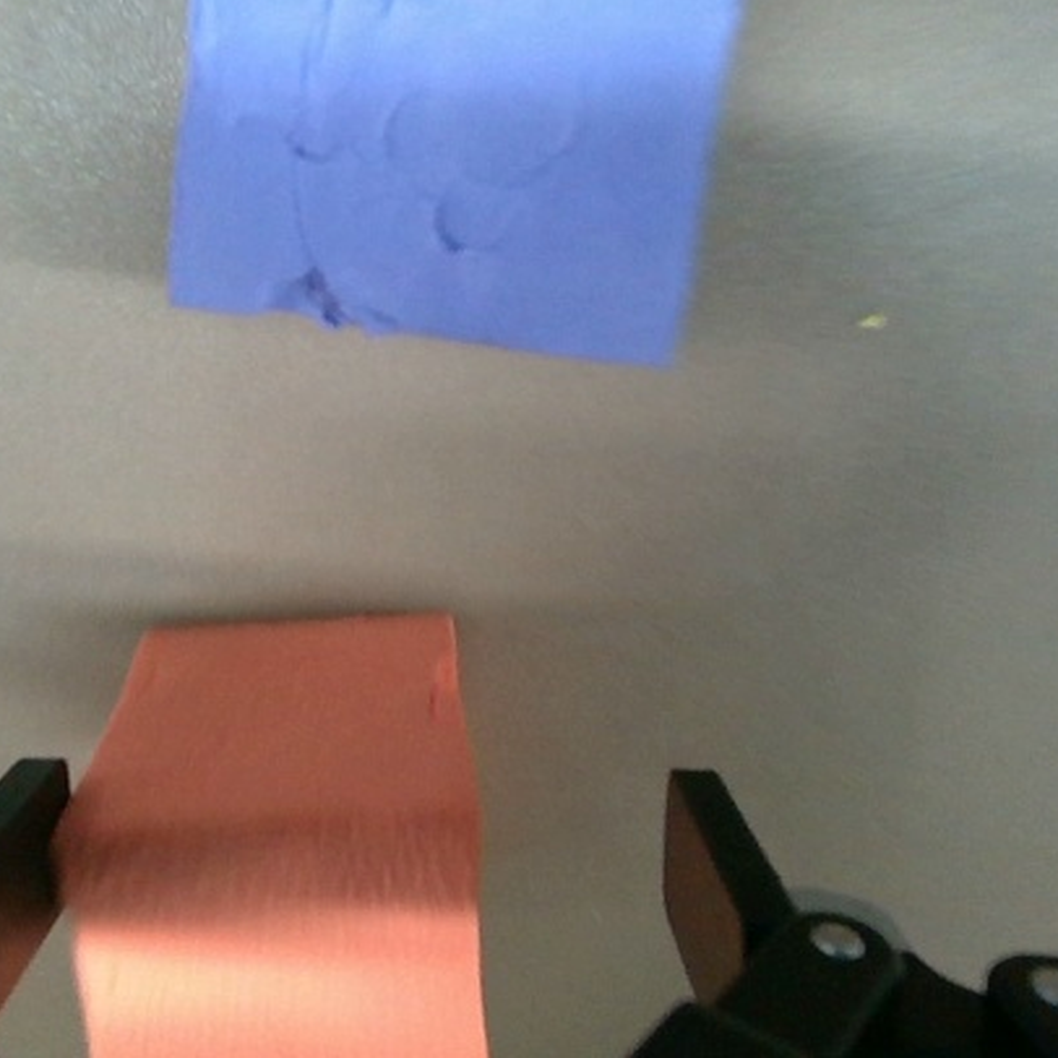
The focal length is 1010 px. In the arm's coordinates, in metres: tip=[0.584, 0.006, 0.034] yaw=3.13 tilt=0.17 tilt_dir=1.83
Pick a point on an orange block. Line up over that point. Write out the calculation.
Orange block: pixel (264, 848)
Spot straight below the gripper: (369, 825)
Offset right in the image ≈ -0.013 m
Offset up in the image ≈ 0.014 m, ignoring height (the point only appears below the landing spot because of the viewpoint)
Image right, in the arm's axes = (cos(yaw), sin(yaw)) = (cos(3.13), sin(3.13)) = (-1.000, 0.012)
Image up, in the arm's axes = (-sin(yaw), cos(yaw)) = (-0.012, -1.000)
Move = offset right × image right + offset up × image up = -0.013 × (-1.000, 0.012) + 0.014 × (-0.012, -1.000) = (0.013, -0.014) m
Target = tip + move = (0.584, 0.006) + (0.013, -0.014) = (0.597, -0.008) m
Length of the move = √(0.013² + (-0.014)²) = 0.019 m
Lined up already (within 0.02 m)? 0.019 < 0.02, so yes
